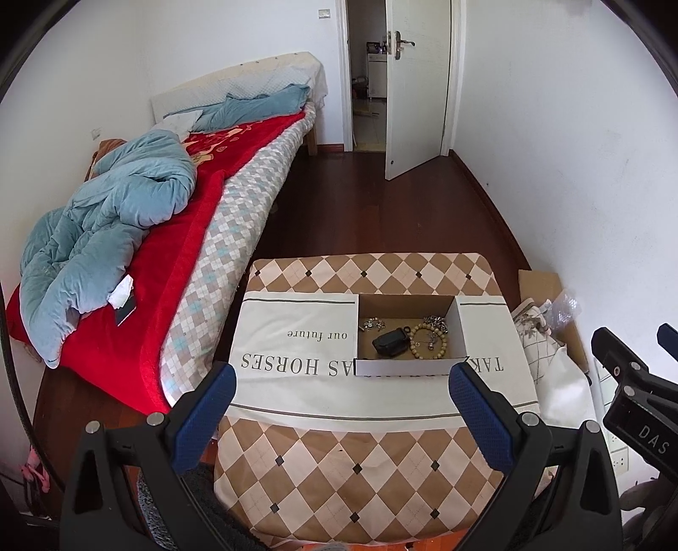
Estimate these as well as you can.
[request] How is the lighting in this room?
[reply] Bright and fairly even
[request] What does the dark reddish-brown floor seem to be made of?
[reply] It seems to be made of wood or wood-look boards.
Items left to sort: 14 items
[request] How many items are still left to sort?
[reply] 14 items
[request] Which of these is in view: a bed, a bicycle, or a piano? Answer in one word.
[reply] Bed
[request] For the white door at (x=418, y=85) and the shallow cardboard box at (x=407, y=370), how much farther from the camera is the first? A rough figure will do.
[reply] 89 cm.
